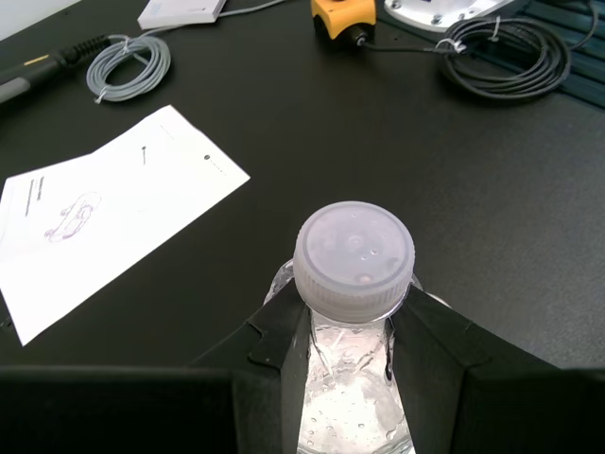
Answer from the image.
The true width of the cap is 2.7 cm.
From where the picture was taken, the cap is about 8.5 cm away.
